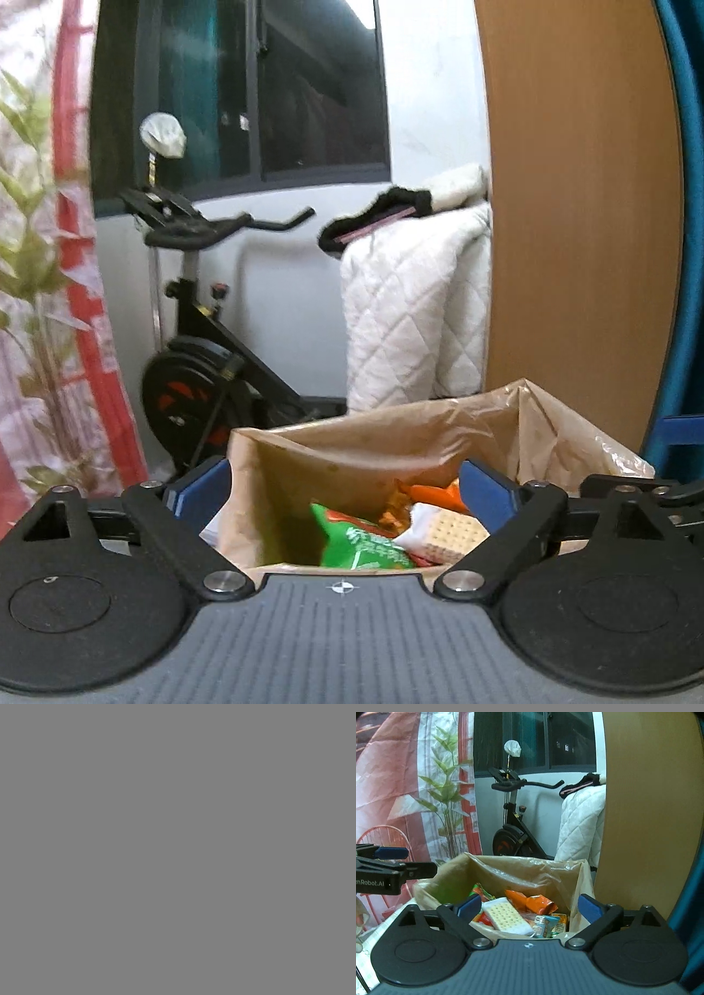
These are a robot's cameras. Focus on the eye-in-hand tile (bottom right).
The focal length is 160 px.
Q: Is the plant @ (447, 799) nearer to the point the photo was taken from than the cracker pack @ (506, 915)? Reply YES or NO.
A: NO
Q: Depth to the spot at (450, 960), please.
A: 4.3 cm
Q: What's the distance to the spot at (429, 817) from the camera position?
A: 84.4 cm
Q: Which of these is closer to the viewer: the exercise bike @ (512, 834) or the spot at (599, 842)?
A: The spot at (599, 842)
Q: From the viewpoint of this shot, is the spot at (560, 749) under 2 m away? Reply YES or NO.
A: YES
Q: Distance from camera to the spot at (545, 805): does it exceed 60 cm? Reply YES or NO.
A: YES
